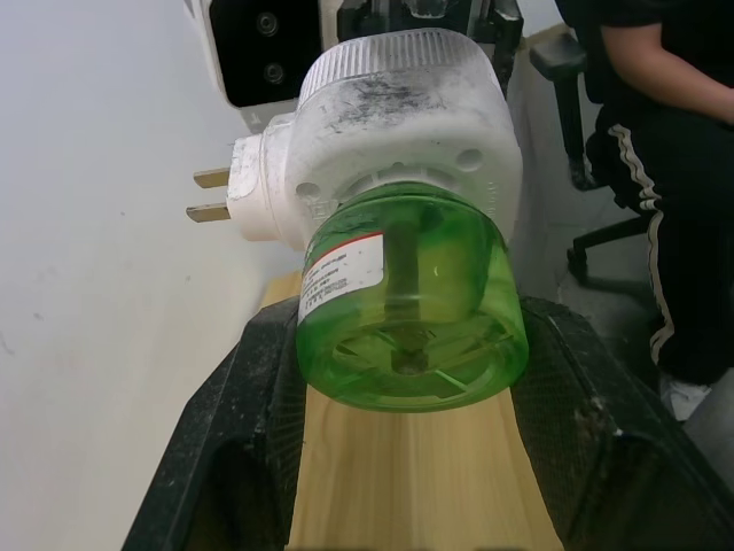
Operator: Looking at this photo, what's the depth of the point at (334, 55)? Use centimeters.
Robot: Around 10.8 cm
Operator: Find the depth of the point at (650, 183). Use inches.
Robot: Around 32.4 in
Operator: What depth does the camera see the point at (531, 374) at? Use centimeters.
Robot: Around 7.9 cm
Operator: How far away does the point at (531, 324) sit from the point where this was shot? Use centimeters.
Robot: Around 7.9 cm
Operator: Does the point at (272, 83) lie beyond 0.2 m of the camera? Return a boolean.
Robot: False
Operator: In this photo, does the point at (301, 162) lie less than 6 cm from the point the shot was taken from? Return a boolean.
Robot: False
